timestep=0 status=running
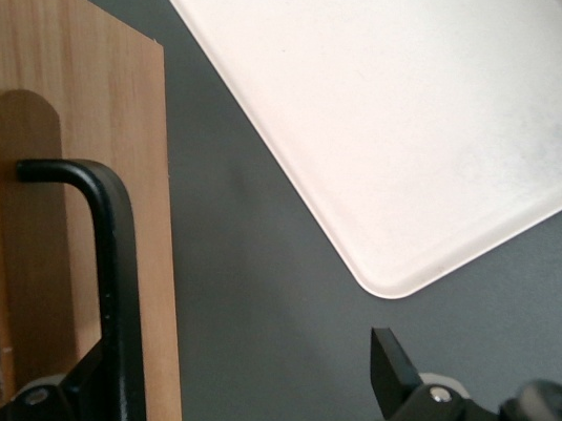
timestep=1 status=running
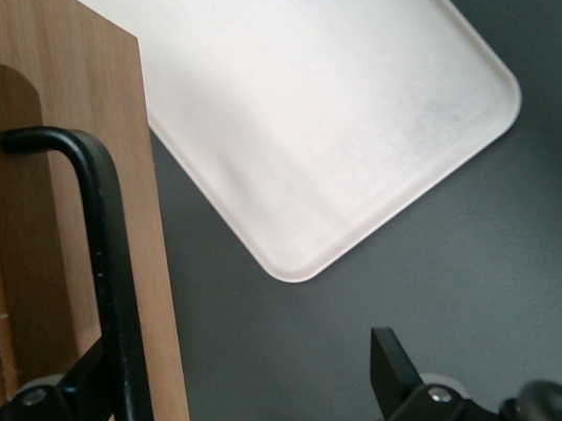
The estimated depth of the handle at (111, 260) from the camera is 118 mm.
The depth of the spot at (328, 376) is 404 mm.
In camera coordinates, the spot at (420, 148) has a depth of 359 mm.
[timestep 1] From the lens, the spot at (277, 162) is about 381 mm away.
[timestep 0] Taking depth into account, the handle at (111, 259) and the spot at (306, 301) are 303 mm apart.
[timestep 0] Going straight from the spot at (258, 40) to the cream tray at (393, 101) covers 135 mm.
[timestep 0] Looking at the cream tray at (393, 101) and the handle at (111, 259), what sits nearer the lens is the handle.
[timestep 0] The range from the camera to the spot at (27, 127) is 131 mm.
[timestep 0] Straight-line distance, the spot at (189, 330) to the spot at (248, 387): 86 mm.
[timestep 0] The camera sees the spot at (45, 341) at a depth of 138 mm.
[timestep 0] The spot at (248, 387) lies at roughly 427 mm from the camera.
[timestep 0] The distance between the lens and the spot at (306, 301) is 401 mm.
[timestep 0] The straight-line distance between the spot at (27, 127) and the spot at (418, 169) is 310 mm.
